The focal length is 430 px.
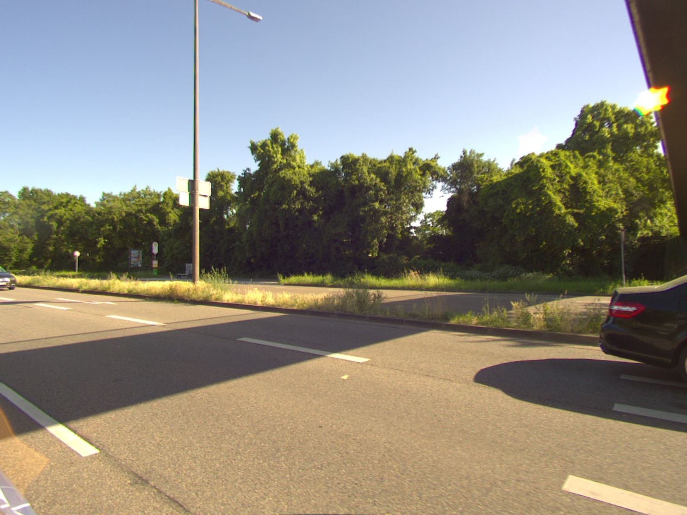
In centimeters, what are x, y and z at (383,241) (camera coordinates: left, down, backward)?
(-327, -132, -3583)

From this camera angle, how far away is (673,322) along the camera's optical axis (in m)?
4.96

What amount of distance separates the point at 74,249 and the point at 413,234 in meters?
46.2

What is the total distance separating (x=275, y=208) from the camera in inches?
1460

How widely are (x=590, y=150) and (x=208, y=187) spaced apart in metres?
38.2

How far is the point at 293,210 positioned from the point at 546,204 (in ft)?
63.5

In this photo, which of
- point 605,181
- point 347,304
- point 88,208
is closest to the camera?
point 347,304

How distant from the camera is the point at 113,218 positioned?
51.7m

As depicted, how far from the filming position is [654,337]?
4927 millimetres

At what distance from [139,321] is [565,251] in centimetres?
2590

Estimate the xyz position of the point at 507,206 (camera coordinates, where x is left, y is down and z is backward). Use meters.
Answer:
(-10.20, -3.09, -27.20)

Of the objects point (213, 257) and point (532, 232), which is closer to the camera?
point (532, 232)

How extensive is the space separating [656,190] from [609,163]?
15.4 metres

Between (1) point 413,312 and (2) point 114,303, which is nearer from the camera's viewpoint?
(1) point 413,312

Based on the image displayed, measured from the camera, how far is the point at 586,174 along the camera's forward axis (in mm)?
27904

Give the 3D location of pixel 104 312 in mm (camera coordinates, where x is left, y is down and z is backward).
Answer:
(6876, 1532, -12045)

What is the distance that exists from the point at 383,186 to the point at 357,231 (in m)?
5.18

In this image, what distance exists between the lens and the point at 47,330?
28.5 feet

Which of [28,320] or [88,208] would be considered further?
[88,208]

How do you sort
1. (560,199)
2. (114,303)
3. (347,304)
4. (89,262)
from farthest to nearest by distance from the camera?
(89,262) > (560,199) > (114,303) > (347,304)

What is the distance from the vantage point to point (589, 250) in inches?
1182

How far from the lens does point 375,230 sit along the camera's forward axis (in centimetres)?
3307

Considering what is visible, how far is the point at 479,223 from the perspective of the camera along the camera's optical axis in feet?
98.3
